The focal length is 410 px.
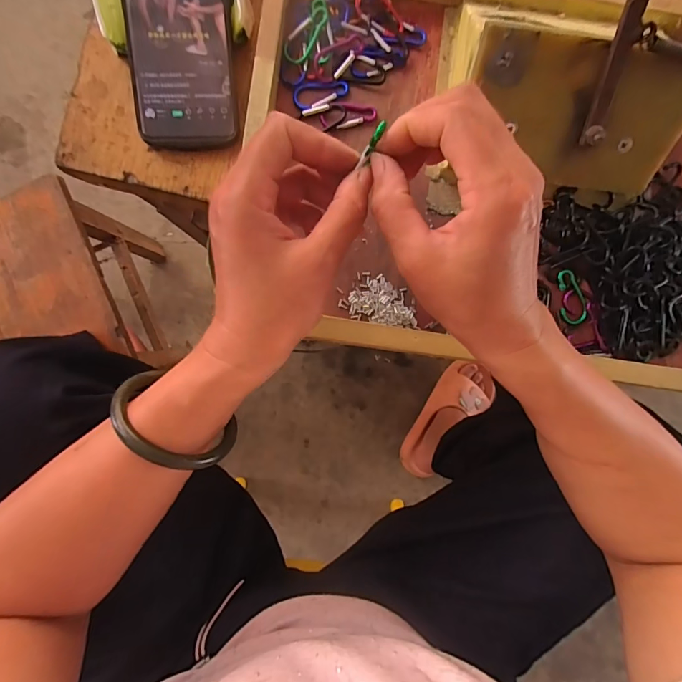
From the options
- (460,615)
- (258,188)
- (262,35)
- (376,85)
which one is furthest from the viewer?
(460,615)

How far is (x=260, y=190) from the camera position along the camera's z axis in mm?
188

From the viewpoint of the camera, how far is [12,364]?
27.3 cm

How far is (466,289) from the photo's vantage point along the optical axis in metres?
0.196

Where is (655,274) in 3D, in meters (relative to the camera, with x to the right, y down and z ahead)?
(0.243, -0.052, 0.315)

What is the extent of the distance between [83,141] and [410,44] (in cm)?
27.9

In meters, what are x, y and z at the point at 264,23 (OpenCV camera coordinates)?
(-0.057, -0.235, 0.301)

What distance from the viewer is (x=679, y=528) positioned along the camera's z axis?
0.241 meters

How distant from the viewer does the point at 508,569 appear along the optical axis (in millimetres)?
385

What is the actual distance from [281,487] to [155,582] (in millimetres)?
490

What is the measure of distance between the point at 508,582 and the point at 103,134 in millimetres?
534

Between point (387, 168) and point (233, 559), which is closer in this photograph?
point (387, 168)

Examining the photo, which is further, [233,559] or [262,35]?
[233,559]

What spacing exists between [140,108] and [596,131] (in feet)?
1.096

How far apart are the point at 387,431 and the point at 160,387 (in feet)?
2.192

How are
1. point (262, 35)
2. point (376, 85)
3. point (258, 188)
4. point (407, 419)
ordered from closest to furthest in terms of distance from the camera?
point (258, 188), point (262, 35), point (376, 85), point (407, 419)

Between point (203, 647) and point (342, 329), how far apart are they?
0.310 metres

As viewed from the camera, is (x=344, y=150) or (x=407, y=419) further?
(x=407, y=419)

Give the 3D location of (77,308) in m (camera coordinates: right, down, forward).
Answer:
(-0.340, -0.042, 0.524)

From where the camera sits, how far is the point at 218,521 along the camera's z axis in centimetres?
41.2

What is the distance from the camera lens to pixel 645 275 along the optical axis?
1.026 ft

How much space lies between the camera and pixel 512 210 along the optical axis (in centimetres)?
17.5

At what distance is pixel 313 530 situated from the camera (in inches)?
32.79
